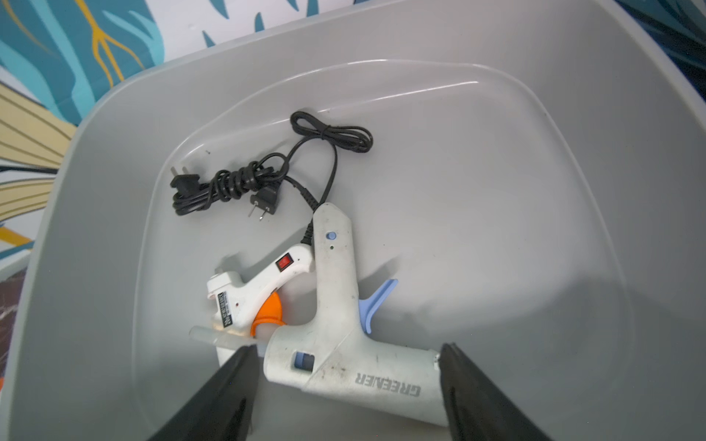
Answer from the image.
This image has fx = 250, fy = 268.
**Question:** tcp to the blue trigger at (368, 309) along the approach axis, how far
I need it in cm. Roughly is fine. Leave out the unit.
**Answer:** 9

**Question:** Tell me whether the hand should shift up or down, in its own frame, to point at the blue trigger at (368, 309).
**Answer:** down

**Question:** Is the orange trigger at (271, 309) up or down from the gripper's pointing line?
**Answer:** down

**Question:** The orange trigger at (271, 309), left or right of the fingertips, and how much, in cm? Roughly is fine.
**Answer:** left 7

